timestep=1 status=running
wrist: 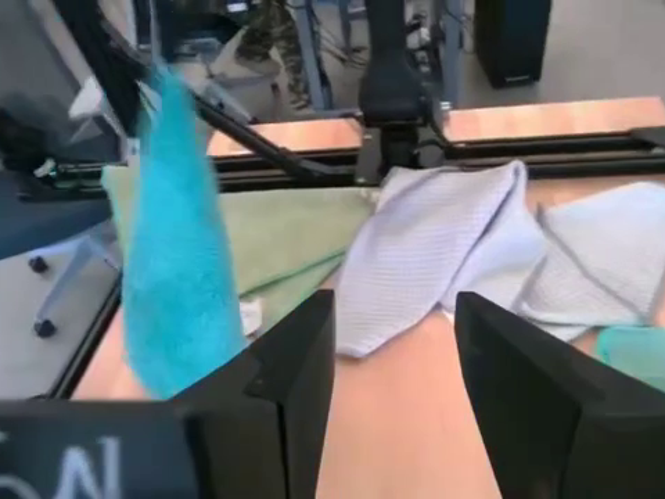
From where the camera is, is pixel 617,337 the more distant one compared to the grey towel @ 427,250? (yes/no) No.
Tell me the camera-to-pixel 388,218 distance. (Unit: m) 0.562 m.
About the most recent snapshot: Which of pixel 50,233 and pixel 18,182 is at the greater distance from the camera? Pixel 50,233.
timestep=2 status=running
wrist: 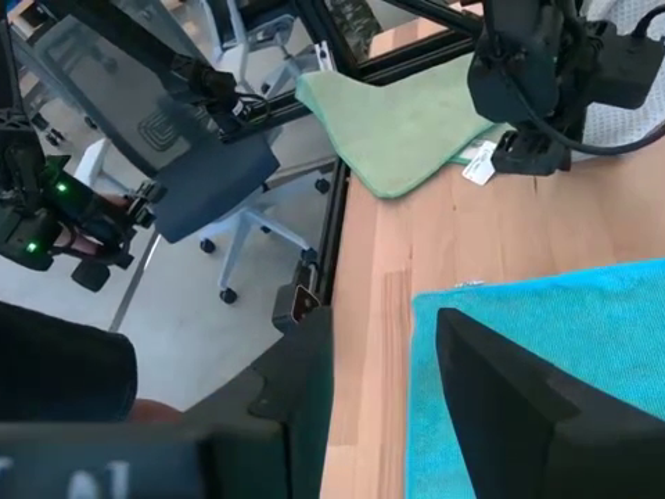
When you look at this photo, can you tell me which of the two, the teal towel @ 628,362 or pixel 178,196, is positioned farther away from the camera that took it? Pixel 178,196.
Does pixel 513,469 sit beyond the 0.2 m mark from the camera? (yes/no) No.
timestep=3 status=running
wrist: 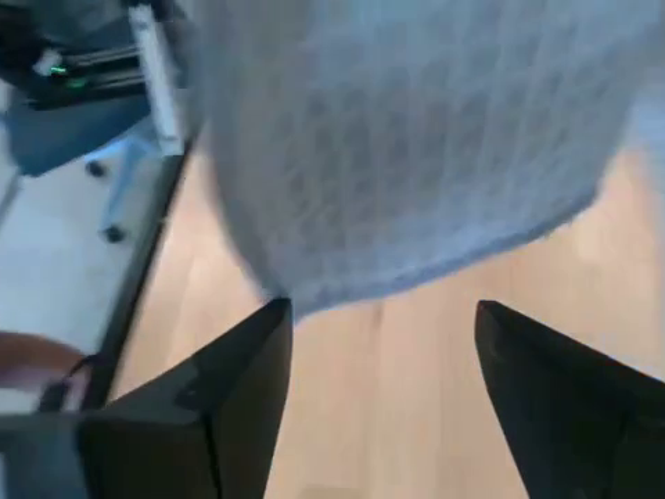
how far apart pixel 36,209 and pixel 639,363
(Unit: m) 2.344 m.
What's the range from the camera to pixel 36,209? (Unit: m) 2.047 m.
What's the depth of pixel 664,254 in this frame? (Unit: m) 0.302 m.
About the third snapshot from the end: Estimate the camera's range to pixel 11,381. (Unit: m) 1.649 m.
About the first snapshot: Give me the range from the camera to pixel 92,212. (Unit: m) 1.481 m.
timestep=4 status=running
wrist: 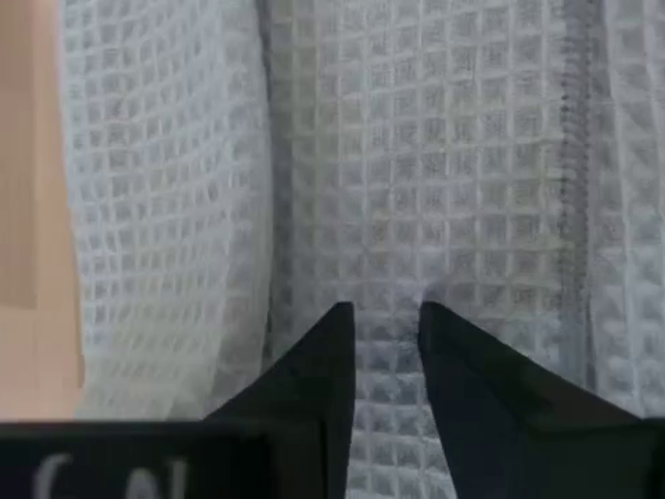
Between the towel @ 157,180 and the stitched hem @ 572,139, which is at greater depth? The towel.
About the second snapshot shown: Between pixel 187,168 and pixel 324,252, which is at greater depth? Pixel 187,168.
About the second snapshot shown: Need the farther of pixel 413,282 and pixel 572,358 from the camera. Pixel 413,282.
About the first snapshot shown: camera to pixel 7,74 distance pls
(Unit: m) 1.582 m.
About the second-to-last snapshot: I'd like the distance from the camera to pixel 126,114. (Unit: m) 1.379 m.
